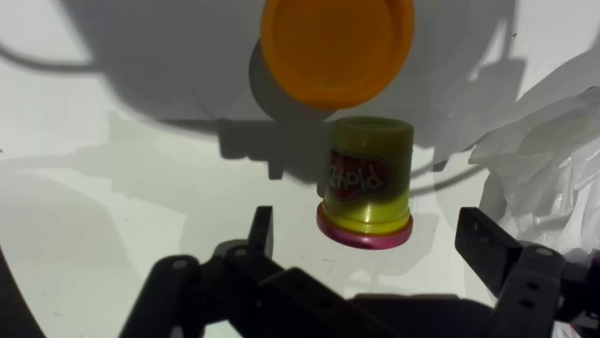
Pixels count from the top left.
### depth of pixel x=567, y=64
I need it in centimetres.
18.2 cm.

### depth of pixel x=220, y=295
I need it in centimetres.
11.3 cm.

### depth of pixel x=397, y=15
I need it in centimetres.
11.3 cm.

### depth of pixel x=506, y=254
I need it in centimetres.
12.4 cm.

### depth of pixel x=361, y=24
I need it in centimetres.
11.4 cm.

